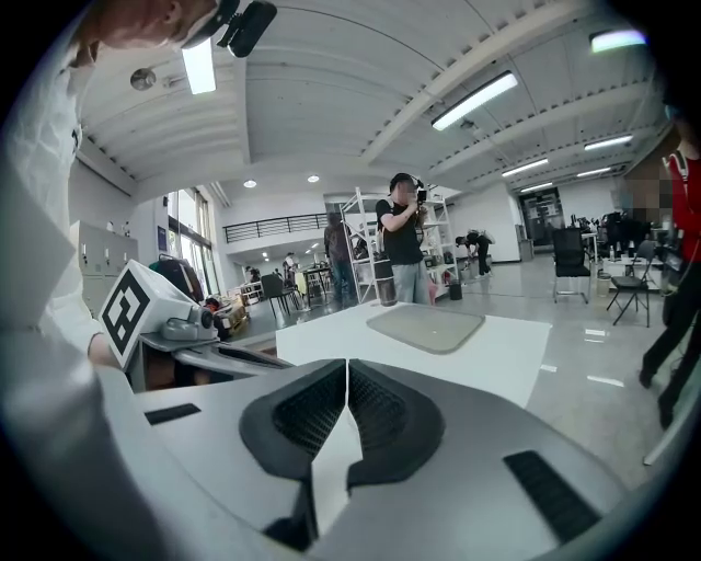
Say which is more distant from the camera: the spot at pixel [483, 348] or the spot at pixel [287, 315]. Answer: The spot at pixel [287, 315]
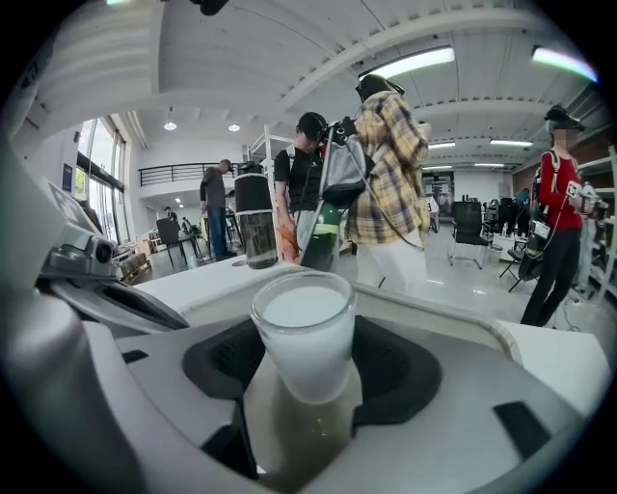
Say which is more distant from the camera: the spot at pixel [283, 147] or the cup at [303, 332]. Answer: The spot at pixel [283, 147]
